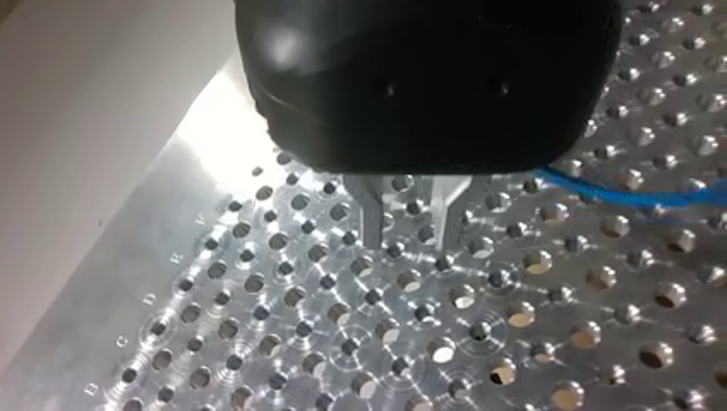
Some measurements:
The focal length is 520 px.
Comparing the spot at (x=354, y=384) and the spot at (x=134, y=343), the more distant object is the spot at (x=134, y=343).
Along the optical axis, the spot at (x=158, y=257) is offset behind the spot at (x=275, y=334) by 4cm.
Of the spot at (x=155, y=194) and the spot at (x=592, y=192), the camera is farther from the spot at (x=155, y=194).
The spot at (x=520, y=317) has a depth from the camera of 17cm.
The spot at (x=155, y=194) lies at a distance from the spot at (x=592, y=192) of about 19cm.
